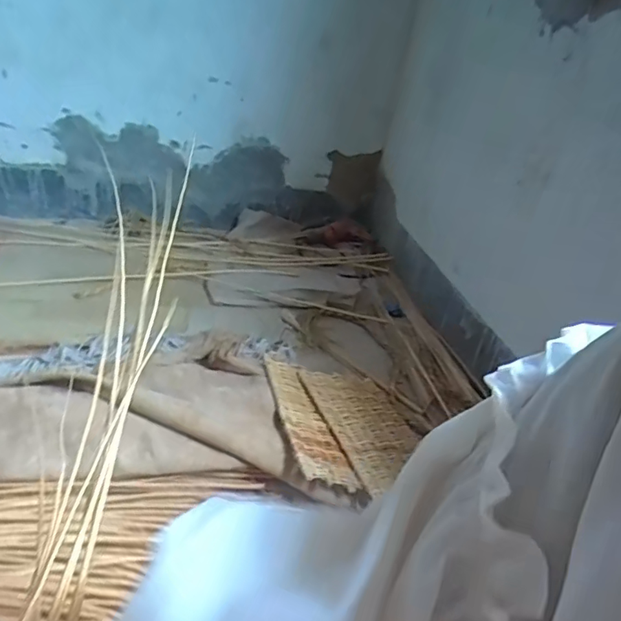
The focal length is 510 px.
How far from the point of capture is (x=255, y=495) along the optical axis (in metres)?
1.011

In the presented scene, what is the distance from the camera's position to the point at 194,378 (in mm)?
1207

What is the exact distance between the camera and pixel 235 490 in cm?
99.2

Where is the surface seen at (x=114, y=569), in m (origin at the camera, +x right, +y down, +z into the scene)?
(-0.320, 0.422, 0.838)

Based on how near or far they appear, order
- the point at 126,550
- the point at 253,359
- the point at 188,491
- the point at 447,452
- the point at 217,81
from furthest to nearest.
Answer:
the point at 217,81, the point at 253,359, the point at 188,491, the point at 126,550, the point at 447,452

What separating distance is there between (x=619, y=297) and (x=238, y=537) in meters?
0.953

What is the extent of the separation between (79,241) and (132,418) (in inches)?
44.81

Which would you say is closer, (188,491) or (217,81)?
(188,491)

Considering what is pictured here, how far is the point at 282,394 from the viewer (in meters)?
1.142

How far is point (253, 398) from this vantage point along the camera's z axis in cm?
108.8

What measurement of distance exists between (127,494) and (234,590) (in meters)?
0.759

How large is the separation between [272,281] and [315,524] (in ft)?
5.083

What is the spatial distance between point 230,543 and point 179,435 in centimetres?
75.9

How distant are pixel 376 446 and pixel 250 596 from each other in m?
0.882

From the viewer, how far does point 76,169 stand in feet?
6.670

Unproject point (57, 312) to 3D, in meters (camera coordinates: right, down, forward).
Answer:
(-0.778, 0.005, 1.584)

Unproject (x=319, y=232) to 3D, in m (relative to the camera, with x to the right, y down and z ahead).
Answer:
(0.041, -0.343, 2.261)

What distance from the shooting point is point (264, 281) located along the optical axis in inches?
72.11

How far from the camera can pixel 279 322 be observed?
1.596 m

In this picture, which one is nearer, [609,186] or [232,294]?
[609,186]

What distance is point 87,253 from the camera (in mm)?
1874

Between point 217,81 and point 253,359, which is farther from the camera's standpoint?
point 217,81

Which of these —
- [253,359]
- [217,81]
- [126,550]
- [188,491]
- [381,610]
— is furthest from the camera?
[217,81]
